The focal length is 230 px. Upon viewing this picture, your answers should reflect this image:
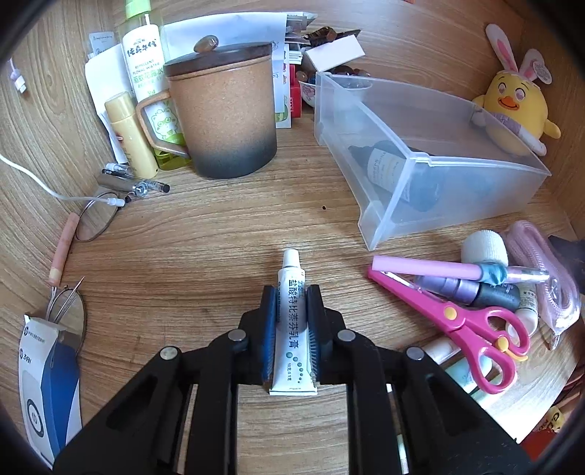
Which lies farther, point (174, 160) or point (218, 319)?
point (174, 160)

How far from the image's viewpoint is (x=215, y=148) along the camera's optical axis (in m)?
0.163

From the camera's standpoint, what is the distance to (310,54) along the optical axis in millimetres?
203

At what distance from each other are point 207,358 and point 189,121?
161 mm

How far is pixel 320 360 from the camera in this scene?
0.068 meters

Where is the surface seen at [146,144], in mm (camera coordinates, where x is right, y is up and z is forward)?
(-142, 89, 171)

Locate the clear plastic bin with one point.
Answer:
[421,154]

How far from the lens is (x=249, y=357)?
0.070m

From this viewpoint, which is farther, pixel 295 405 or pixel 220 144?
pixel 220 144

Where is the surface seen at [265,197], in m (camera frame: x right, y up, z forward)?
(-0.022, 0.032, 0.182)

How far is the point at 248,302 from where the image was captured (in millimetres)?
130

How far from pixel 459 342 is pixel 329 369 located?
0.084 meters

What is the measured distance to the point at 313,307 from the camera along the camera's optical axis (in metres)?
0.097

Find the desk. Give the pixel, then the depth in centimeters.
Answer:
[219, 234], 16.0 centimeters

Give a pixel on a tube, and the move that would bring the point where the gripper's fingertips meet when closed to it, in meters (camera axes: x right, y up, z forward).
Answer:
[293, 325], offset (0.000, -0.009, -0.026)

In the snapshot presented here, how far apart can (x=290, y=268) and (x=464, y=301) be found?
0.377 feet

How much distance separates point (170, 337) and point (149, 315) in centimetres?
2.3

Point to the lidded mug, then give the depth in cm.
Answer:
[223, 110], 13.8 cm

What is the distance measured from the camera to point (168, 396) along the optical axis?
0.146 ft

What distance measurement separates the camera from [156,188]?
0.611ft

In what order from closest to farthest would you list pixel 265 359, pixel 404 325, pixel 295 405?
pixel 265 359 → pixel 295 405 → pixel 404 325
